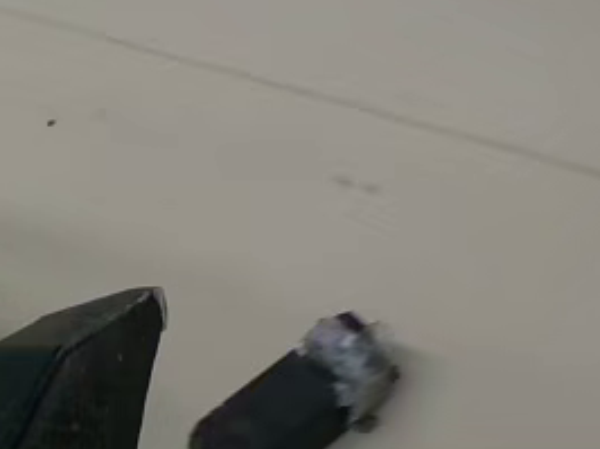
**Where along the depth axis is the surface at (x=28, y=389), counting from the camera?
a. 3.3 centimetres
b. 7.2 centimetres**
b

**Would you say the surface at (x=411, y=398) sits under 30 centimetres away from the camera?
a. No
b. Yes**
b

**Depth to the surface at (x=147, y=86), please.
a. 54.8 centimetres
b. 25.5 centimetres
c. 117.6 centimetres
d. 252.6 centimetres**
b

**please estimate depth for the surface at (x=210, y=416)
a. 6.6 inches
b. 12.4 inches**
a

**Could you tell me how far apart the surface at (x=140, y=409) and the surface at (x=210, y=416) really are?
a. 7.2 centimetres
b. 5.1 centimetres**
a

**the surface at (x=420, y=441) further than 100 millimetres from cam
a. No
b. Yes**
b

